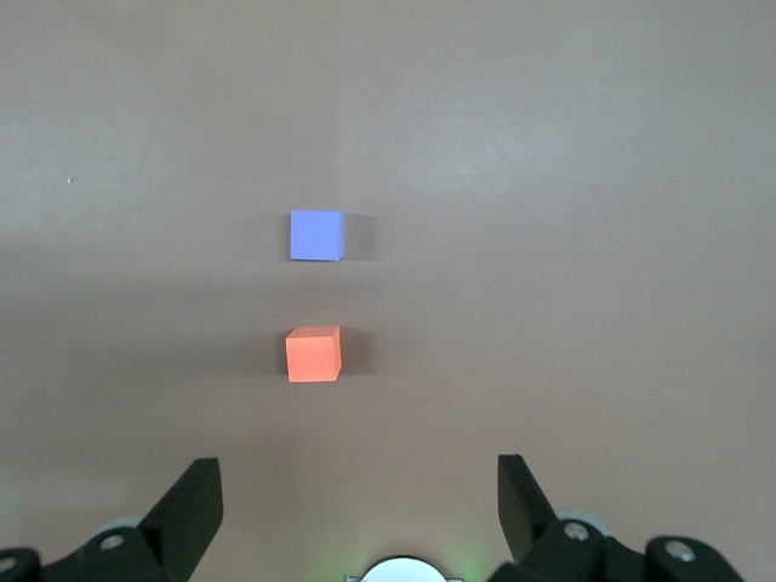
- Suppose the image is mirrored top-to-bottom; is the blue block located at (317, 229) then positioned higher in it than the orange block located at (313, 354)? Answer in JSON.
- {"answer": "no"}
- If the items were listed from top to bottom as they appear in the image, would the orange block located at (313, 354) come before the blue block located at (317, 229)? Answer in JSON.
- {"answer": "no"}
